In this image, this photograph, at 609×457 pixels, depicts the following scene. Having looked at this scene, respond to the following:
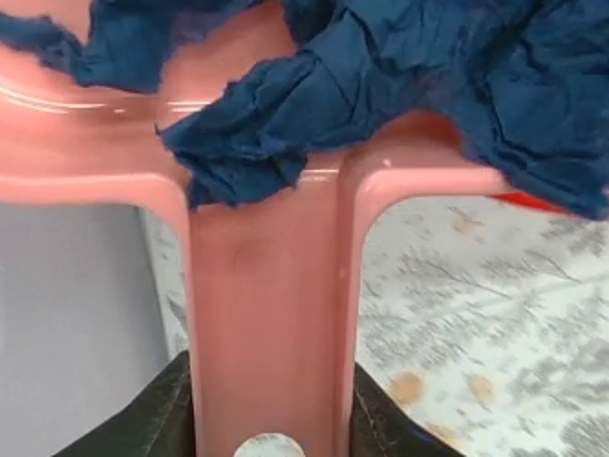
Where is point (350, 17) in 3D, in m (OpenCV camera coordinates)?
(0.006, -0.027, 0.095)

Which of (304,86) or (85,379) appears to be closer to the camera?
(304,86)

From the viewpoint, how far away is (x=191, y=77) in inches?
4.57

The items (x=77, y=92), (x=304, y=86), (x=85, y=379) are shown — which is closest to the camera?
(x=304, y=86)

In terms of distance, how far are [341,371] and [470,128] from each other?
0.043 meters

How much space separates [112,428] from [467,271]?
1.188 ft

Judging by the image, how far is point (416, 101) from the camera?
10.2 cm

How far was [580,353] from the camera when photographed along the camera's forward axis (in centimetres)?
42.0

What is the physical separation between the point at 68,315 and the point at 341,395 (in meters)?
0.336

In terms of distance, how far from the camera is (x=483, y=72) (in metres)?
0.104

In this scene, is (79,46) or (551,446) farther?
(551,446)

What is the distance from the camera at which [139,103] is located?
0.118 m

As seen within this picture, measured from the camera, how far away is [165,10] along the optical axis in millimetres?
104

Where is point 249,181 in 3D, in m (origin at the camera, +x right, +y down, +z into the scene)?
(-0.007, -0.006, 0.098)

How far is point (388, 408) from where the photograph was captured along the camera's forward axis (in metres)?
0.110

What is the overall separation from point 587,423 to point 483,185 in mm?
362

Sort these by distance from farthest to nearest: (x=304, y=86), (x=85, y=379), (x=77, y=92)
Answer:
(x=85, y=379) > (x=77, y=92) > (x=304, y=86)

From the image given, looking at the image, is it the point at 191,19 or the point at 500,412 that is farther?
the point at 500,412

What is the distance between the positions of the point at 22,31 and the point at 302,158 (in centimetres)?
5.0

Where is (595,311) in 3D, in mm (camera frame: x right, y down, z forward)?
(169, 49, 419)

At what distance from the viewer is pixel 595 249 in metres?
0.420

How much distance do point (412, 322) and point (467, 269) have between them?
0.047m

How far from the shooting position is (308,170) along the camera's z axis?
10.6 cm
